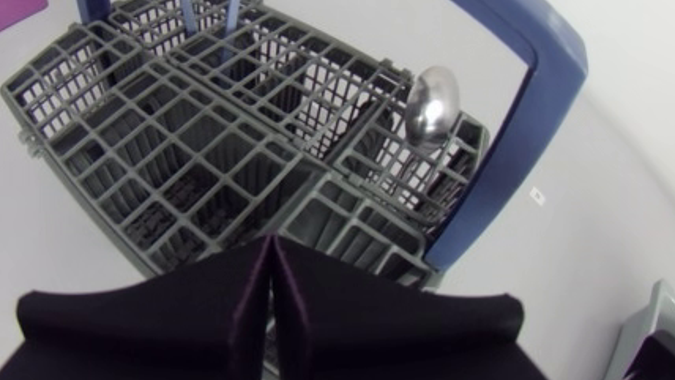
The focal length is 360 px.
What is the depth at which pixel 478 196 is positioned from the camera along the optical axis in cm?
9.5

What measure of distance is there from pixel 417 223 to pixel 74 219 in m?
0.236

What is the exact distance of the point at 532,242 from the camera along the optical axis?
0.946 feet

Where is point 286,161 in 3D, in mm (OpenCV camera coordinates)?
(-18, -10, 126)

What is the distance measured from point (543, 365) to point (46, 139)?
13.78 inches

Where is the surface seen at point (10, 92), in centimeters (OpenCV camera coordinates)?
(-16.0, -4.4, 11.7)

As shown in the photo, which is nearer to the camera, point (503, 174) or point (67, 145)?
point (503, 174)

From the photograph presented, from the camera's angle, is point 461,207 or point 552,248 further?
point 552,248

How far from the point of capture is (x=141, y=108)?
5.05 inches

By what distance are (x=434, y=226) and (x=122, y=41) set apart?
167mm

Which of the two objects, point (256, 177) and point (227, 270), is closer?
point (227, 270)

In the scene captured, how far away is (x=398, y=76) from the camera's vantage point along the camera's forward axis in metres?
0.173

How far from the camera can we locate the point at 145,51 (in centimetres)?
13.8

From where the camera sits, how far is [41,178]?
0.719 ft

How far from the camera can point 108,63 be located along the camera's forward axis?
145 millimetres

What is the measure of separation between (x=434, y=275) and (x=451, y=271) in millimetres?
150

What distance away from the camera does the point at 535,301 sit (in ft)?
0.849

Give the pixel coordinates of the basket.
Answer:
(199, 155)
